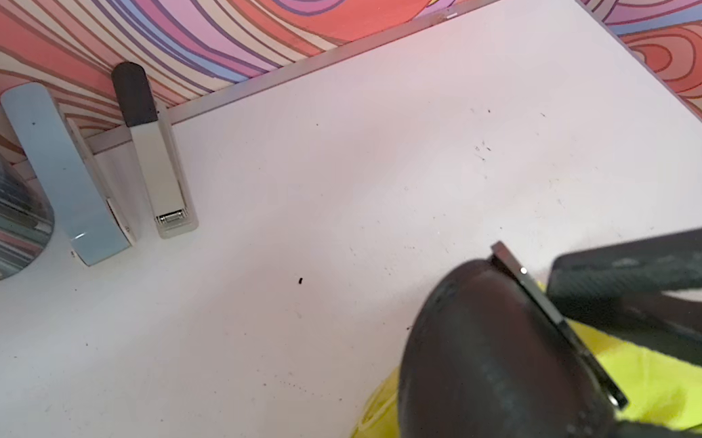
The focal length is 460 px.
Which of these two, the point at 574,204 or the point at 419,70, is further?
the point at 419,70

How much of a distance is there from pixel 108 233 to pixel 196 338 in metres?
0.105

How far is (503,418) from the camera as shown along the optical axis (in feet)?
0.215

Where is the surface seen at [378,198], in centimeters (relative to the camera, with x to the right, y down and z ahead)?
(3.2, -2.0, 48.1)

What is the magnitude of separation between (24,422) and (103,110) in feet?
0.870

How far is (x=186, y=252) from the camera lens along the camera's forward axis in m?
0.439

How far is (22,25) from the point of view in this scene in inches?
15.85

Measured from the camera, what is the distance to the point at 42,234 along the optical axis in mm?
422

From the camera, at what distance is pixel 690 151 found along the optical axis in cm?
53.6

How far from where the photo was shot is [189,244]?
44.3 cm

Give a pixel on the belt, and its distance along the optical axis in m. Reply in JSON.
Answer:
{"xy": [485, 413], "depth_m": 0.068}

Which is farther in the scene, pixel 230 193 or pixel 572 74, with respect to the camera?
pixel 572 74

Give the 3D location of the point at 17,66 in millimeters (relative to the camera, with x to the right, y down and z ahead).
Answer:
(-269, -118, 421)

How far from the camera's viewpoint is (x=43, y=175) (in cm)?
39.9

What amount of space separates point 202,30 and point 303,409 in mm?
359

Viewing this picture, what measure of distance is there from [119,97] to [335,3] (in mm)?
255

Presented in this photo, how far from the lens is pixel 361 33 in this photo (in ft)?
1.960

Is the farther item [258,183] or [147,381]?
[258,183]
